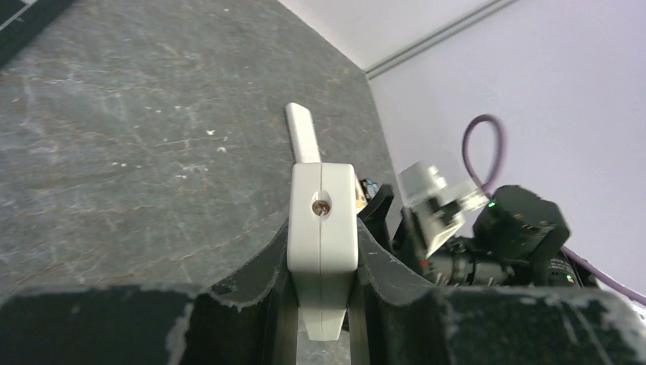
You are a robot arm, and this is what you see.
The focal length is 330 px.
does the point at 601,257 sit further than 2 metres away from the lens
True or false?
false
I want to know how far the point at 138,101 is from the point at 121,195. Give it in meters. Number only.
0.104
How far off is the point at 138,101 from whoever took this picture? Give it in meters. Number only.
0.331
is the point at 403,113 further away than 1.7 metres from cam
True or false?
false
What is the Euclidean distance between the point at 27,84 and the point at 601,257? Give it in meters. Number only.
0.934
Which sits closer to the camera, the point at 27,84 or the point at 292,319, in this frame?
point at 292,319
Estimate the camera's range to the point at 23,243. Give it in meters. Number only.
0.225
